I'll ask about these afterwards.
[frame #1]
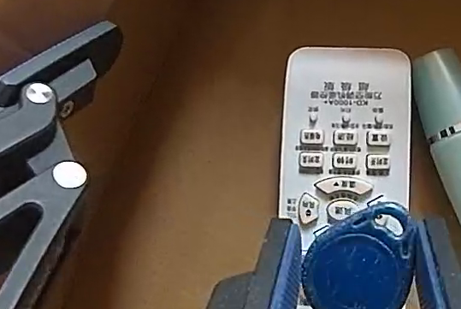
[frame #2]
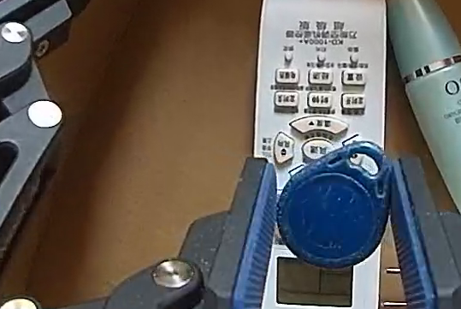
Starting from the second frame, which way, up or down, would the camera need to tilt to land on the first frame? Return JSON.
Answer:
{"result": "up"}
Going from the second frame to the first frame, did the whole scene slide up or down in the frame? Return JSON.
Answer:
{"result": "down"}
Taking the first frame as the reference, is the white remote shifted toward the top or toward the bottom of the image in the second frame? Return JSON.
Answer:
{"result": "toward the top"}
